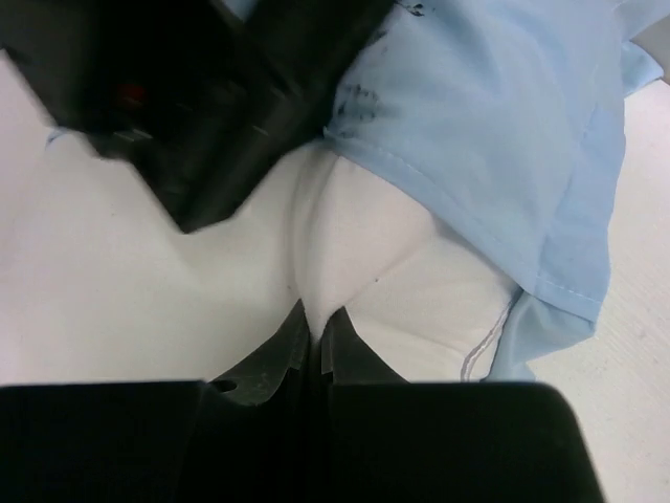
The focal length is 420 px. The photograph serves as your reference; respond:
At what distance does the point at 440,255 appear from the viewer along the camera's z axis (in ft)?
0.52

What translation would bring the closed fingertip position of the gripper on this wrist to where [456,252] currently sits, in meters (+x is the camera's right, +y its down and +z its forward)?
(0.052, -0.020, 0.012)

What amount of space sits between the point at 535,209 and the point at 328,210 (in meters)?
0.08

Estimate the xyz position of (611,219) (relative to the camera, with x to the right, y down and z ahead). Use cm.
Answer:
(22.5, -2.9, 33.5)

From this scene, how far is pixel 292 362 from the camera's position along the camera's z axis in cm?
8.8

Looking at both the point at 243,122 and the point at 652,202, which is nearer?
the point at 243,122

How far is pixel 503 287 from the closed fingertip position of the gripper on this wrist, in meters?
0.08

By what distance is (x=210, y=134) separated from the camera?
0.10 metres

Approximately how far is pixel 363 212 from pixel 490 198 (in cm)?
4.8

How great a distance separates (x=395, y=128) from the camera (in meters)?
0.14

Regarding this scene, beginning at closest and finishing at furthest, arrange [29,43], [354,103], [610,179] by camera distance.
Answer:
1. [29,43]
2. [354,103]
3. [610,179]

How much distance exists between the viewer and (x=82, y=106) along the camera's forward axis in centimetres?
9.1

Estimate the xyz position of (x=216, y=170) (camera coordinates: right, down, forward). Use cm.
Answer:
(-3.0, -2.1, 10.2)

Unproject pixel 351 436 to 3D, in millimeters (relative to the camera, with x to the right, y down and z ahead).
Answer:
(1, 14, 31)

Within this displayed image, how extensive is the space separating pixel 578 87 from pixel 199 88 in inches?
6.42

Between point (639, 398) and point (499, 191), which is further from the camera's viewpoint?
point (639, 398)

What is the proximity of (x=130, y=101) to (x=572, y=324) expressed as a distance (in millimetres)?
184

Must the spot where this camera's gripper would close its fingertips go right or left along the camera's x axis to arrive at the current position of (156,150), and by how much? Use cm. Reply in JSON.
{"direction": "left", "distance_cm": 4.1}

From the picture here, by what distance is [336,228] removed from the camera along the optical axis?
13.6 cm

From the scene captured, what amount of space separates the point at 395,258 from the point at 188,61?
0.300 ft

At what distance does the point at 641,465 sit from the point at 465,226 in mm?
249

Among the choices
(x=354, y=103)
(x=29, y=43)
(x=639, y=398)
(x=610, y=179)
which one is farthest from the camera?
(x=639, y=398)

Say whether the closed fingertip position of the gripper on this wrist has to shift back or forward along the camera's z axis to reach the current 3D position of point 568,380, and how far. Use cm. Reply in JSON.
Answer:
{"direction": "forward", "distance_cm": 14.2}

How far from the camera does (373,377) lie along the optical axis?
7.9 centimetres

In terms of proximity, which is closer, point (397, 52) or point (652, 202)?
point (397, 52)

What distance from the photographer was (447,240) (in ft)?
0.52

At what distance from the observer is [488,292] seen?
0.17 meters
